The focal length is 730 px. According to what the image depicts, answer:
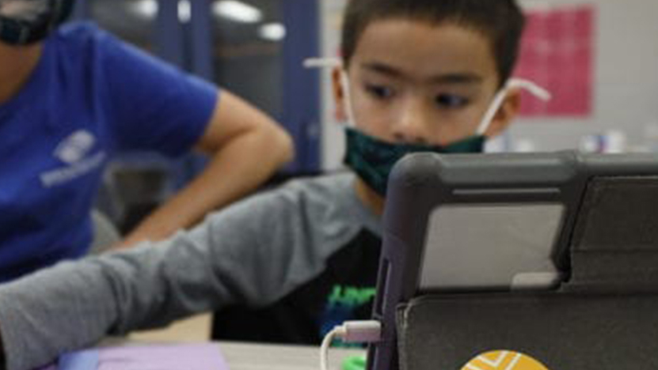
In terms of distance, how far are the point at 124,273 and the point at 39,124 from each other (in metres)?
0.47

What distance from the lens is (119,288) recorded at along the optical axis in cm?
67

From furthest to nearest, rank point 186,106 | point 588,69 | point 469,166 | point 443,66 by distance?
point 588,69, point 186,106, point 443,66, point 469,166

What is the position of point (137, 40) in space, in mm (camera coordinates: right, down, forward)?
(-1177, -889, 4334)

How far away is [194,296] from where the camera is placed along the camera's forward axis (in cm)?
75

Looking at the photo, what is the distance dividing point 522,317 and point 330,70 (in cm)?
66

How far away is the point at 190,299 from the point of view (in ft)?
2.46

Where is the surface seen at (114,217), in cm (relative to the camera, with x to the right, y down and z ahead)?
(-49, 7, 162)

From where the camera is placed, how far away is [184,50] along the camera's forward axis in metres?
4.18

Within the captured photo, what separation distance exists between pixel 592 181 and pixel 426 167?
7 cm

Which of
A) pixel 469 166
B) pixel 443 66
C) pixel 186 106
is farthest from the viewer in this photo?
pixel 186 106

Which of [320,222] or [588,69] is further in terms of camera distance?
[588,69]

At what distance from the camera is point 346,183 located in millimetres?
956

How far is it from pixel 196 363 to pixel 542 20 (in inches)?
138

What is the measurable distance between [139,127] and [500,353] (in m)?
0.94

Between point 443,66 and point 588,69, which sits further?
point 588,69

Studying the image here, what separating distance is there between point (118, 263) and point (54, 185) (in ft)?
1.35

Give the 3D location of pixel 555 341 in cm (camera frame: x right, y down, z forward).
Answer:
(11, 7, 37)

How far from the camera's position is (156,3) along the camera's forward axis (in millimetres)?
4178

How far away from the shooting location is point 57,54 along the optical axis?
3.64 ft

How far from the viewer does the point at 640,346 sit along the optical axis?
0.37 metres

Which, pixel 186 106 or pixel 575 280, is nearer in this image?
pixel 575 280

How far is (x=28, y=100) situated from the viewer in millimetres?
1036
